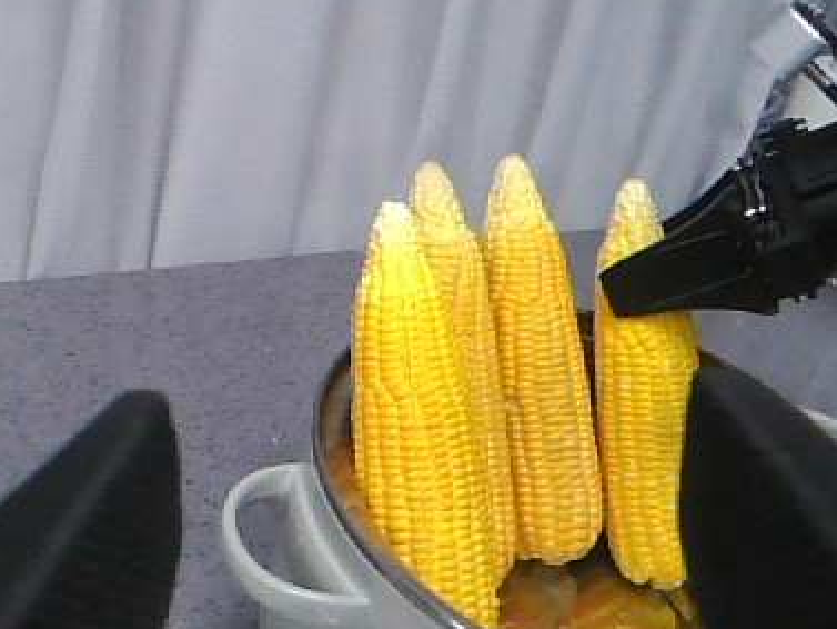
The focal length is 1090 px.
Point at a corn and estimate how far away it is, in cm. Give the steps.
Position in the image: (529, 278)
Opposite edges: (518, 155), (564, 562)
Size in the image = √((564 − 518)² + (562 − 155)²) = 410 px
Real size ≈ 18.1 cm
Distance = focal length × real size / size in the image = 1090 × 18.1 / 410 = 48.1 cm
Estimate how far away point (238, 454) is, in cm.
60.6
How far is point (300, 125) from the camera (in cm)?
76.8
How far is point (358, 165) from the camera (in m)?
0.835
